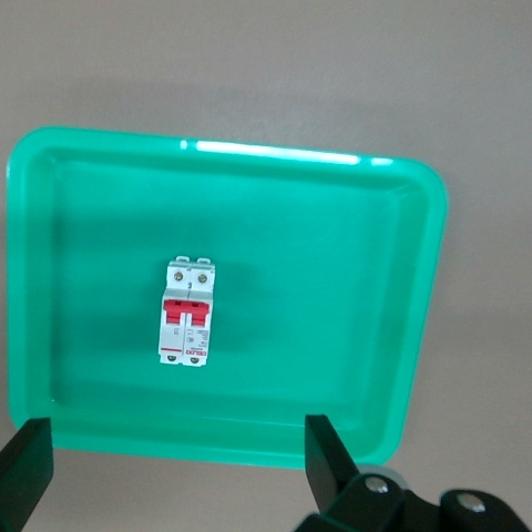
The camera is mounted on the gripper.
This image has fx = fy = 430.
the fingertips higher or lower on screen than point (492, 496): higher
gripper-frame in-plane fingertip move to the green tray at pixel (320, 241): 10.6 centimeters to the right; 5.9 centimeters up
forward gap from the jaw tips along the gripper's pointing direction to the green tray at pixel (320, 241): 19.3 centimeters
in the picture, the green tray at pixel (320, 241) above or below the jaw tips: above
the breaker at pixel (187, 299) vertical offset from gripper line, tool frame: 2.2 centimeters up
